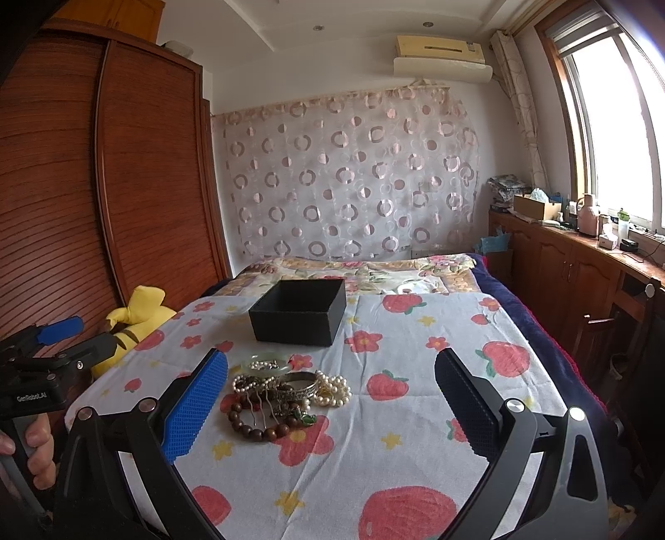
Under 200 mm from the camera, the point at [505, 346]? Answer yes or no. No
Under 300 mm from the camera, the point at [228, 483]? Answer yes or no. Yes
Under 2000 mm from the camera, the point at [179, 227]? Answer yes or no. Yes
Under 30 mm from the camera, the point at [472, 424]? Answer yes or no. No
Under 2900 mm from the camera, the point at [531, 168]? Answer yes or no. Yes
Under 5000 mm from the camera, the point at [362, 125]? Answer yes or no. Yes
